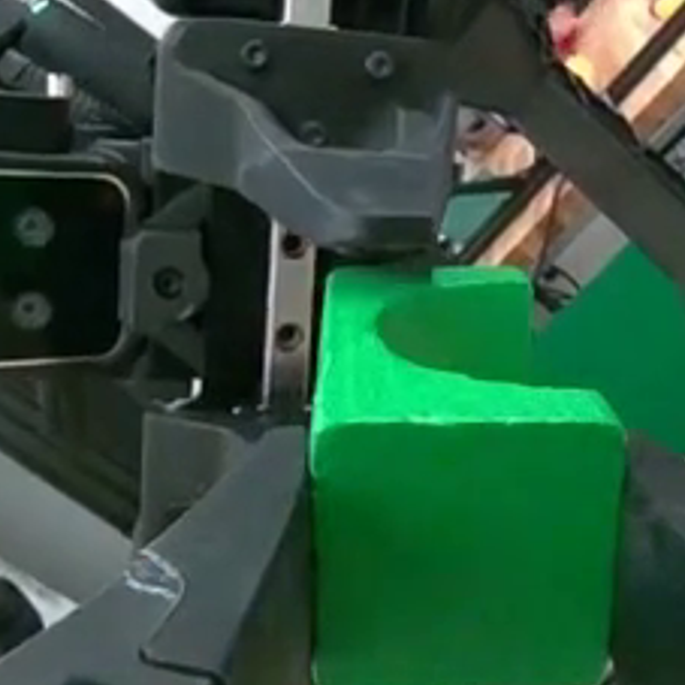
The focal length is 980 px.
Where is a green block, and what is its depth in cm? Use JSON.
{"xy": [466, 460], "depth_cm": 9.2}
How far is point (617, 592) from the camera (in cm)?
9.5
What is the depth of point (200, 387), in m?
0.216
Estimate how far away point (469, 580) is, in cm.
9.4
